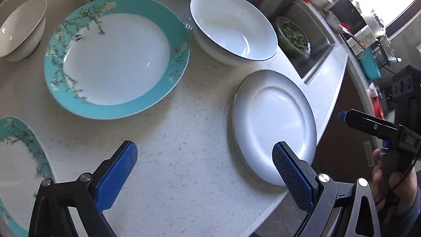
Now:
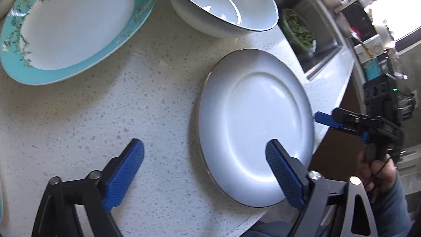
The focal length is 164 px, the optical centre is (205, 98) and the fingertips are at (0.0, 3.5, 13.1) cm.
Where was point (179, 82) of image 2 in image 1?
[215, 103]
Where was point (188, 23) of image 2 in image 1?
[212, 56]
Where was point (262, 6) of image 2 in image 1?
[265, 34]
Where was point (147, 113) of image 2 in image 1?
[197, 129]
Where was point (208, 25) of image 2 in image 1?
[227, 58]
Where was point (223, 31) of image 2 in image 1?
[238, 61]
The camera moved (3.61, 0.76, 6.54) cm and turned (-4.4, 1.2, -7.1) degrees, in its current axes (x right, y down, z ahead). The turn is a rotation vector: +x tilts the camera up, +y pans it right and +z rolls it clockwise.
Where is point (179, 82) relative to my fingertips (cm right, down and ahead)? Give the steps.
In image 1: (215, 103)
Lens distortion: small
With the camera's turn undone = (215, 103) rotated by (4.4, -1.2, 7.1) degrees = (212, 91)
Shift in x = 212 - 179 = 33 px
Pixels from centre = 212 - 205 = 7 px
Depth = (focal length · move right - pixels from centre · move ahead) / shift = (164 · 3.61 - 7 · 6.54) / 33 = (592.04 - 45.78) / 33 = 546.26 / 33 = 16.6 cm
Right of the camera = (x - centre x) · depth / focal length = (179 - 205) · 16.6 / 164 = -2.6 cm
Down from the camera = (y - centre y) · depth / focal length = (82 - 98) · 16.6 / 164 = -1.6 cm
Offset = (right, down, depth) - fingertips = (-2.6, -1.6, 16.6) - (0.0, 3.5, 13.1) = (-2.6, -5.1, 3.5) cm
Would closing now pinch that exact spot? no
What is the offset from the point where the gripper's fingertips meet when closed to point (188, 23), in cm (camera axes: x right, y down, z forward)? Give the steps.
In image 1: (212, 56)
Lens distortion: too large to triangulate
Depth ≈ 18.0 cm
Right of the camera ≈ -2.1 cm
Down from the camera ≈ -8.9 cm
Offset = (right, down, depth) - fingertips = (-2.1, -8.9, 18.0) - (0.0, 3.5, 13.1) = (-2.1, -12.4, 4.9) cm
Would closing now pinch that exact spot? no
